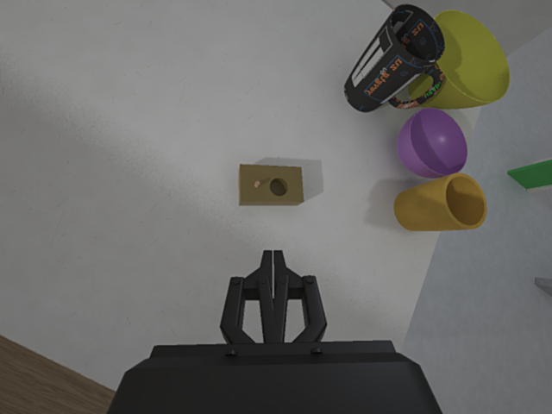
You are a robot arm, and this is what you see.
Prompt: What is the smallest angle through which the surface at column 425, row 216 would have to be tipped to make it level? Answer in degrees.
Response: 88

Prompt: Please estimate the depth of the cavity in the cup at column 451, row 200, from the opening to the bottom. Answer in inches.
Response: 2.6

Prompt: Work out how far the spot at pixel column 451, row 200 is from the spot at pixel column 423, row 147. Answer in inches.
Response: 3.6

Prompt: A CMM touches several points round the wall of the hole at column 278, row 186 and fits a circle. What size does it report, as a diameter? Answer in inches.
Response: 0.8

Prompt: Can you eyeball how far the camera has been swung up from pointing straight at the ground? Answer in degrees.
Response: 18

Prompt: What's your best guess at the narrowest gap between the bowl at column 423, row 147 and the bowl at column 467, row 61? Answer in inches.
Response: 0.5

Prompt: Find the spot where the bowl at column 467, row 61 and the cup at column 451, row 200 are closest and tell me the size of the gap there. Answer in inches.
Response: 4.0

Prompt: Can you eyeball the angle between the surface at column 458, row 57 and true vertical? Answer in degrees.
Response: 32

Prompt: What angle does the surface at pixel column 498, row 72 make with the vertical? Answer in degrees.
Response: 18

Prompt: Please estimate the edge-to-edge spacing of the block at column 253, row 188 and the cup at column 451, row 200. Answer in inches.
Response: 5.5

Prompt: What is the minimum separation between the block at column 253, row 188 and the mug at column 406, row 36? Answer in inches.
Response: 5.4

